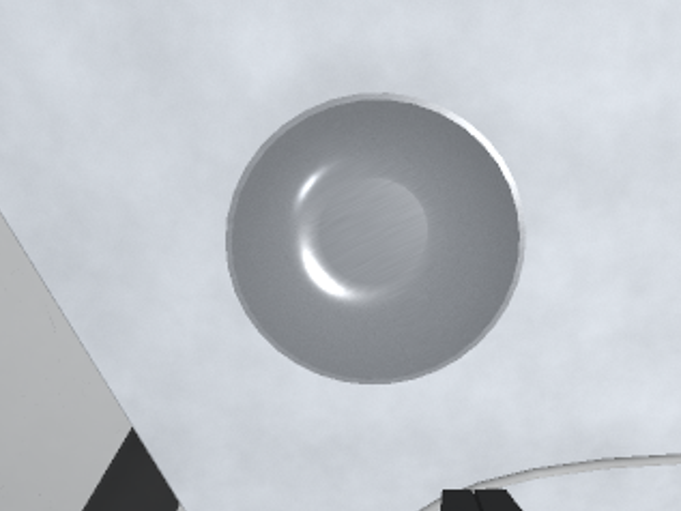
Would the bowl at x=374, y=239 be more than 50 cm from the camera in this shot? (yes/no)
No
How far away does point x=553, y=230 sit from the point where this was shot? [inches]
14 in
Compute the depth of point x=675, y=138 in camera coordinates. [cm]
34 cm
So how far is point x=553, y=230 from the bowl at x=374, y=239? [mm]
100 mm
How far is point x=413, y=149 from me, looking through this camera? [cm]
33 cm
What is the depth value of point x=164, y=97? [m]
0.33 m
